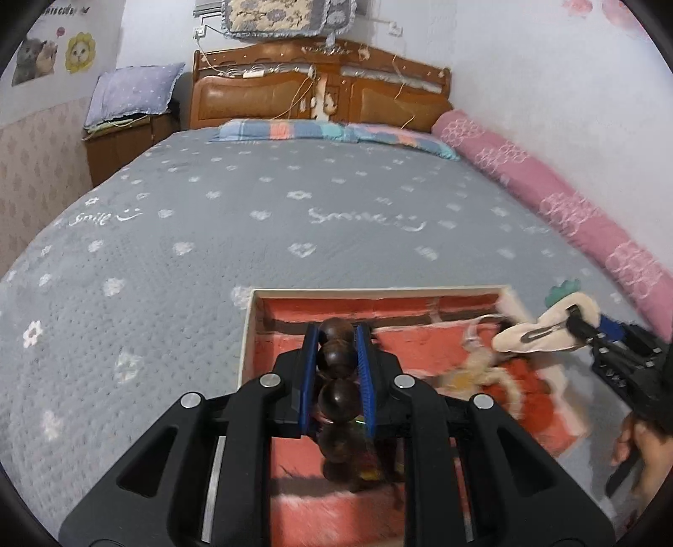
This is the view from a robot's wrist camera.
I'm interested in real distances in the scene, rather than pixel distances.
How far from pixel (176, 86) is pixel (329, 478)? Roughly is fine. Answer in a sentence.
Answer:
It comes to 1.98 m.
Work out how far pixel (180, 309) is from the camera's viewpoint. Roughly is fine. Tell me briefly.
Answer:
Around 0.26 m.
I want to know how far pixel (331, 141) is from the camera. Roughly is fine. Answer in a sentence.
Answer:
I'd estimate 1.11 m.
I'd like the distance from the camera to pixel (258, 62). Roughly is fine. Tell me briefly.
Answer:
Looks like 1.22 m.
